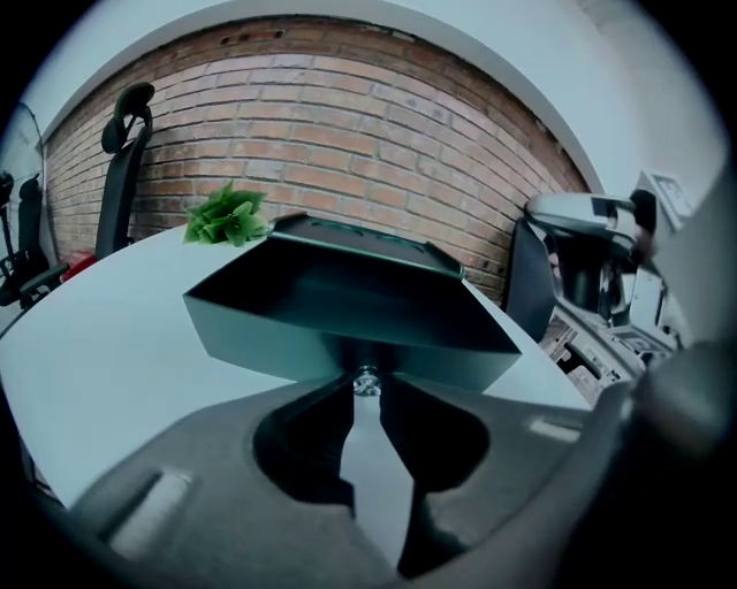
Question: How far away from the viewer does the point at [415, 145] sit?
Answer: approx. 40.0 cm

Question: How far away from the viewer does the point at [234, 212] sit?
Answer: approx. 25.3 cm

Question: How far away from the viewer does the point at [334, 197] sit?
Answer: approx. 45.0 cm

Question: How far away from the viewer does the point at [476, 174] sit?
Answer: approx. 45.2 cm

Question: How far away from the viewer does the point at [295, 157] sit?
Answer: approx. 37.8 cm

